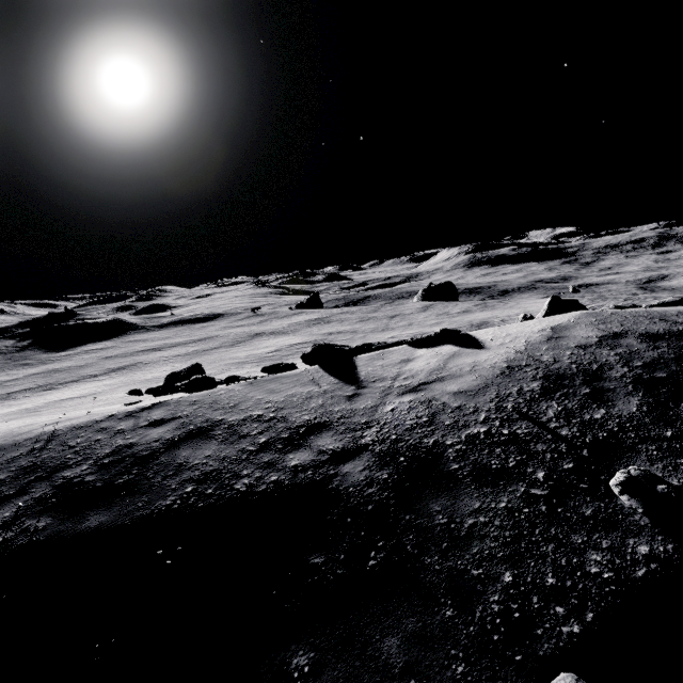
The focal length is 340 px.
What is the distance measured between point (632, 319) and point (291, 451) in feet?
25.3

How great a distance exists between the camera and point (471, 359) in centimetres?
745

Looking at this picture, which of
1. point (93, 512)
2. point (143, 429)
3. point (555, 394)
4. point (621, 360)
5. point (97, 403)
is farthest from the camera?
point (97, 403)

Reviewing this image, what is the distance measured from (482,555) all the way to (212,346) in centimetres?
7324

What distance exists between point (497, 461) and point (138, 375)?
189ft

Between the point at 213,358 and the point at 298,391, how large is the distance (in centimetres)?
5397

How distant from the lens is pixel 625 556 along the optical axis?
3100 millimetres

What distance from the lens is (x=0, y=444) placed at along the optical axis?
22.9 feet

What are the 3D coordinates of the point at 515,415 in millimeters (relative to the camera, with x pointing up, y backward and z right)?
(-1123, -5172, 2643)

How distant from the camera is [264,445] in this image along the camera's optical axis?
5.67m

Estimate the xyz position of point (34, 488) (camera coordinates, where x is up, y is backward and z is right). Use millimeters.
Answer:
(-2333, -5430, -4878)

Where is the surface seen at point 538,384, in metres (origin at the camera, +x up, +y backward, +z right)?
(-0.73, -5.80, 3.35)

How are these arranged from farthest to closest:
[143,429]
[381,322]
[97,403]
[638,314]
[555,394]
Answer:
[381,322], [97,403], [638,314], [143,429], [555,394]

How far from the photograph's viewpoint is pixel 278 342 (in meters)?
65.5

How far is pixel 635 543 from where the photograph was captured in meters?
3.17

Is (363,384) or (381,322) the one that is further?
(381,322)

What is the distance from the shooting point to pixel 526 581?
3.11 metres

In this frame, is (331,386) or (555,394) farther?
(331,386)

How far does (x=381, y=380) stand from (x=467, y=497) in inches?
152

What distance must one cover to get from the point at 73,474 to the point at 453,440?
20.1 ft

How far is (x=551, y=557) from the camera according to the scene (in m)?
3.23

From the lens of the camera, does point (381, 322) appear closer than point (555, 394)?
No

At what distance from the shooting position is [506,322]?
5441cm
